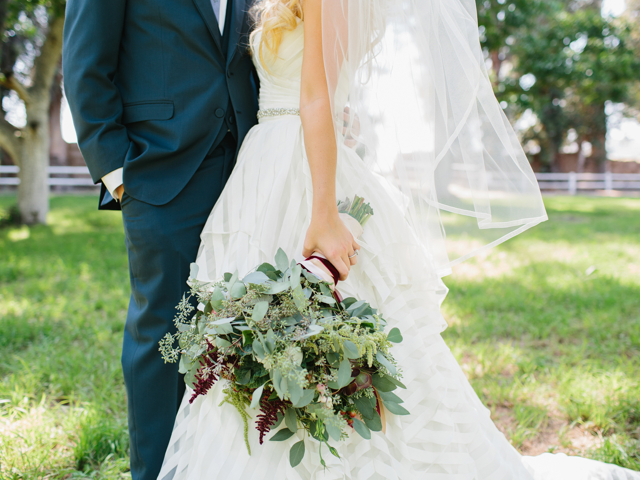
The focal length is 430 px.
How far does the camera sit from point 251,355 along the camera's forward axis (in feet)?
3.56

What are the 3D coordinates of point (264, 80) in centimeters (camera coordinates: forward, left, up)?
(157, 20, 58)

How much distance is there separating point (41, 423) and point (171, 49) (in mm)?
1792

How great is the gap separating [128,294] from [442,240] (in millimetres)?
3427

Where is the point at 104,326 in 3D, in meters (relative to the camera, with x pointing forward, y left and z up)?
(3.25, 1.58, -0.64)

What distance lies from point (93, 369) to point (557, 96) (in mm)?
22359

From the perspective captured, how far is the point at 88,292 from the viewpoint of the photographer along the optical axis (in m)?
4.06

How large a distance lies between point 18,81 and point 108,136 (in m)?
7.31

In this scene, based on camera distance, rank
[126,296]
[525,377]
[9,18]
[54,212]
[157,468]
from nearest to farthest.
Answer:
[157,468] → [525,377] → [126,296] → [9,18] → [54,212]

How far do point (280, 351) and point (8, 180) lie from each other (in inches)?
642

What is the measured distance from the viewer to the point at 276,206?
1407mm

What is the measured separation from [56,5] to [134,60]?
5.94 metres

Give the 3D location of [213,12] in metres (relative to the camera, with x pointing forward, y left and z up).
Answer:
(1.52, 0.37, 0.79)

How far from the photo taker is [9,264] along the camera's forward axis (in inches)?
194

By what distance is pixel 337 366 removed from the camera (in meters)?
1.04

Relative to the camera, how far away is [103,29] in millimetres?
1467

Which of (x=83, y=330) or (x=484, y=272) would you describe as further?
(x=484, y=272)

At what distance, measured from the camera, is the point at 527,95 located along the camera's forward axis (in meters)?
10.3

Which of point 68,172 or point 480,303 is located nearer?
point 480,303

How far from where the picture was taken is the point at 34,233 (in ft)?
22.9

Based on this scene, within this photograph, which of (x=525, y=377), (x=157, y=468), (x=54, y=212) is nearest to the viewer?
(x=157, y=468)

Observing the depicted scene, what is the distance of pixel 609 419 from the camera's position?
2.01m

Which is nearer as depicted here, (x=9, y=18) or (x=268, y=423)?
(x=268, y=423)
